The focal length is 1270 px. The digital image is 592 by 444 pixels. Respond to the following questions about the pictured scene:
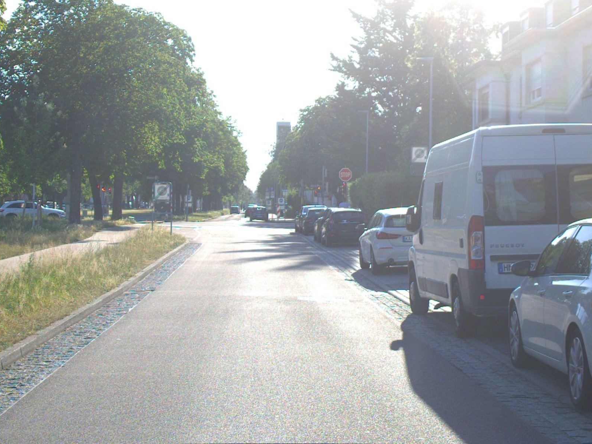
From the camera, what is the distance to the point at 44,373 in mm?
11291

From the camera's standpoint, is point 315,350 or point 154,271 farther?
point 154,271

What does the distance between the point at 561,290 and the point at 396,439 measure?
120 inches

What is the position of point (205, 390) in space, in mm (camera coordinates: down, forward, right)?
(1329, 10044, -721)

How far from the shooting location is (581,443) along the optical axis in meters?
8.18

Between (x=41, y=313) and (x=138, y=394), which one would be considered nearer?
(x=138, y=394)

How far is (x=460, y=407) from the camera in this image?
9438 millimetres

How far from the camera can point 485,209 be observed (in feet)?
46.5

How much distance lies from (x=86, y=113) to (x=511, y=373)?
149ft

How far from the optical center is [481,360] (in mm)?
12739

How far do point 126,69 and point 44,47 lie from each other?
448cm

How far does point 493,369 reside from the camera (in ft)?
39.6

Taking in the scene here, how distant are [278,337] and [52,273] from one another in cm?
723

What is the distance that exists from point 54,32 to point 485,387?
47.0 m

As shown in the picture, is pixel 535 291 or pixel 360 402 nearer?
pixel 360 402

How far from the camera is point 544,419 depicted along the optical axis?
915cm

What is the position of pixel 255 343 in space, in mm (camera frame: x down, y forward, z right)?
(1297, 13580, -428)

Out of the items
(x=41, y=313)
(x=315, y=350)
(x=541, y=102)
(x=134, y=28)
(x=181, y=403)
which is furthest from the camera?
(x=134, y=28)

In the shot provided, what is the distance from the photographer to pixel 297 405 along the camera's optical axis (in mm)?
9274

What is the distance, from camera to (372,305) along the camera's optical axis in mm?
19633

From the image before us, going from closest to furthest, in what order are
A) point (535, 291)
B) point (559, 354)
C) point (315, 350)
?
point (559, 354) < point (535, 291) < point (315, 350)

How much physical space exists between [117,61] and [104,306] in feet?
119

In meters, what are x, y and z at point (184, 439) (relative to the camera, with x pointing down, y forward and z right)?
(1.34, 7.83, -0.69)
